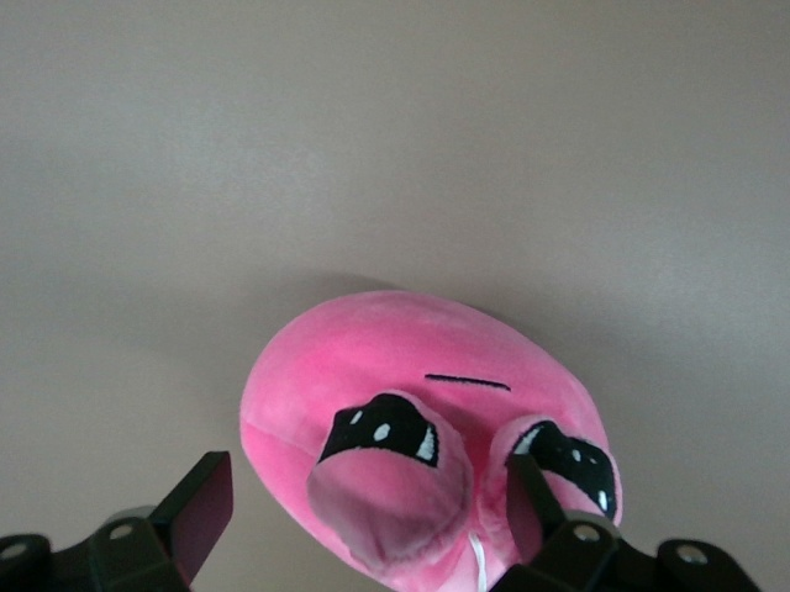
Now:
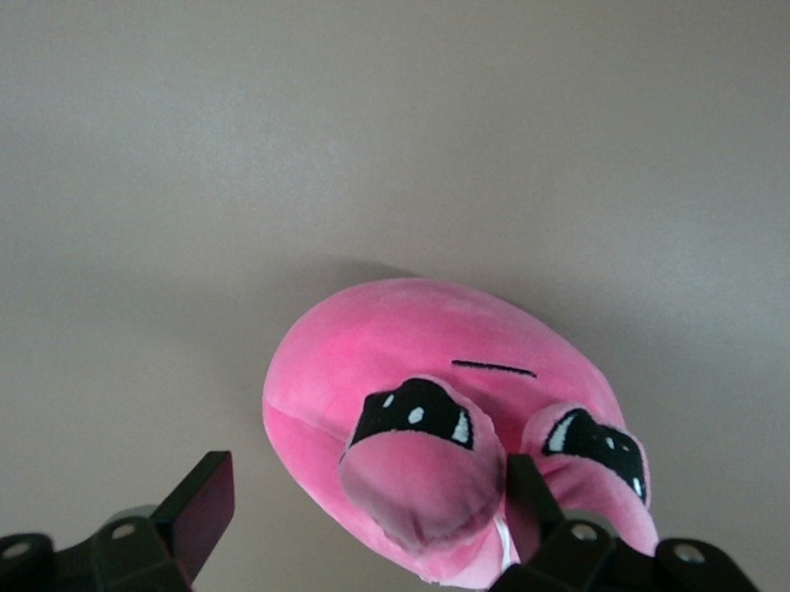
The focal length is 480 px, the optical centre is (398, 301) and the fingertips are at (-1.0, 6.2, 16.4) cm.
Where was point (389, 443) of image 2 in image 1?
[353, 461]
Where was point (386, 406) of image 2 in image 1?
[354, 423]
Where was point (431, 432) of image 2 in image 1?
[395, 449]
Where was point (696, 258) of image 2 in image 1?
[677, 266]
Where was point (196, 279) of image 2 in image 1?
[176, 293]
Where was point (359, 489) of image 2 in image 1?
[324, 507]
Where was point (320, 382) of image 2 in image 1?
[294, 398]
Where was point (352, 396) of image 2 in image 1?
[325, 412]
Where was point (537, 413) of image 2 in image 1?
[504, 426]
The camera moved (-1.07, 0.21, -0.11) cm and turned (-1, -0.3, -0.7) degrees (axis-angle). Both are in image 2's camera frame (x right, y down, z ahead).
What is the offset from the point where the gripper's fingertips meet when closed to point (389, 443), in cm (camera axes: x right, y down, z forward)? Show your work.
Match in image 1: (353, 461)
Lens distortion: small
Without the rotation = (353, 461) rotated by (1, 0.3, 0.7) degrees = (354, 451)
Shift in x = 354 - 389 = -35 px
Pixels from centre = 354 - 398 = -44 px
Depth = (focal length * move right - pixels from centre * move ahead) / shift = (480 * (-1.07) - (-44) * (-0.11)) / (-35) = (-513.6 - 4.84) / (-35) = -518.44 / (-35) = 14.8 cm
Right of the camera = (x - centre x) * depth / focal length = (389 - 398) * 14.8 / 480 = -0.3 cm
Down from the camera = (y - centre y) * depth / focal length = (443 - 301) * 14.8 / 480 = 4.4 cm
From the fingertips = (right, down, depth) - fingertips = (-0.3, 4.4, 14.8) - (-1.0, 6.2, 16.4) = (0.7, -1.8, -1.6) cm
Is that point where the fingertips would close? no
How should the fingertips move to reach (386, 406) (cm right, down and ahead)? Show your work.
Match in image 1: (354, 423)
Lens distortion: small
Without the rotation = (354, 423) rotated by (1, 0.3, 0.7) degrees = (355, 414)
Shift in x = 355 - 386 = -31 px
Pixels from centre = 355 - 398 = -43 px
Depth = (focal length * move right - pixels from centre * move ahead) / shift = (480 * (-1.07) - (-43) * (-0.11)) / (-31) = (-513.6 - 4.73) / (-31) = -518.33 / (-31) = 16.7 cm
Right of the camera = (x - centre x) * depth / focal length = (386 - 398) * 16.7 / 480 = -0.4 cm
Down from the camera = (y - centre y) * depth / focal length = (406 - 301) * 16.7 / 480 = 3.7 cm
From the fingertips = (right, down, depth) - fingertips = (-0.4, 3.7, 16.7) - (-1.0, 6.2, 16.4) = (0.6, -2.5, 0.3) cm
Is that point where the fingertips would close? no
